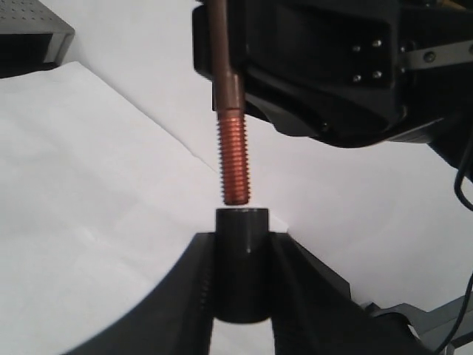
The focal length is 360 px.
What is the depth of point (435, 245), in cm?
73.7
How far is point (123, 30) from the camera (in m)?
0.732
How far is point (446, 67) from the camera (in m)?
0.132
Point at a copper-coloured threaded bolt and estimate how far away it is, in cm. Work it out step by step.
Pixel: (233, 155)
Opposite edges: (231, 110), (236, 205)
Size in pixels = √((236 - 231)² + (205 - 110)²) = 95 px
Actual size ≈ 2.8 cm
Depth = focal length · actual size / size in pixels = 360 · 2.8 / 95 = 10.6 cm
